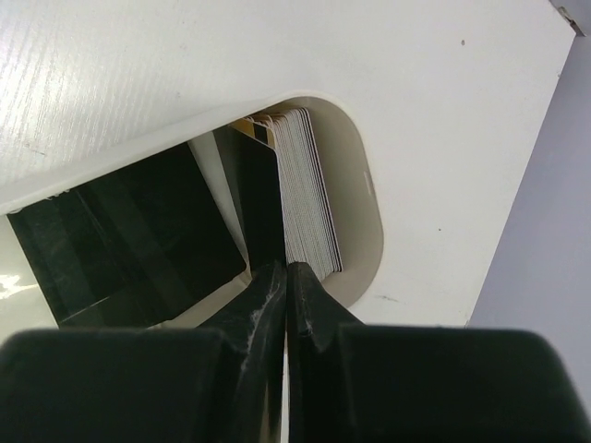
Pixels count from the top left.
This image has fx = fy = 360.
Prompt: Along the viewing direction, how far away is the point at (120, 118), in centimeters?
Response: 17.6cm

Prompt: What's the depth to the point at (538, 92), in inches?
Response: 13.0in

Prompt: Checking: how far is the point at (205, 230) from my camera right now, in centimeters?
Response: 20.2cm

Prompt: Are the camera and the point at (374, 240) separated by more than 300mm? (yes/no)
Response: no

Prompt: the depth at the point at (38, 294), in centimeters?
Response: 17.3cm

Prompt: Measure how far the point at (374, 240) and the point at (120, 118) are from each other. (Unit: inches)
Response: 5.4in

